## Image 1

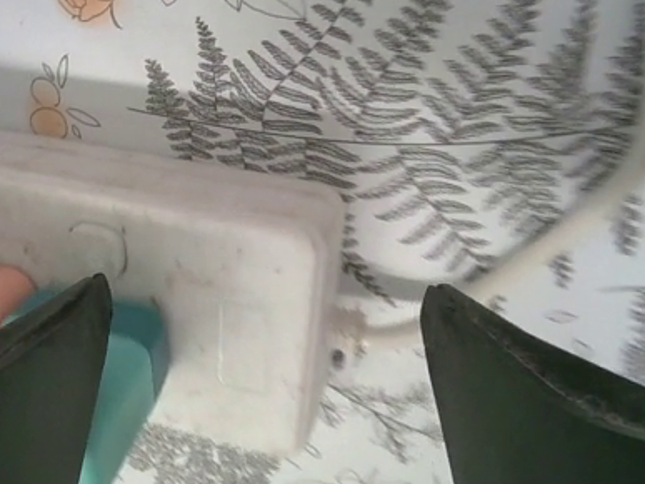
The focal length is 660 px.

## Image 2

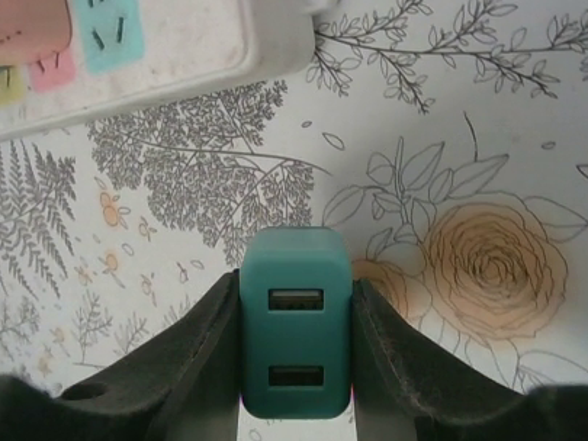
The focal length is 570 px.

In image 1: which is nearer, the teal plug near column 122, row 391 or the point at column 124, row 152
The teal plug near column 122, row 391
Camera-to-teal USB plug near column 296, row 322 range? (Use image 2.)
5.1in
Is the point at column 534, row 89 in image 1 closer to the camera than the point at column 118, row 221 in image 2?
Yes
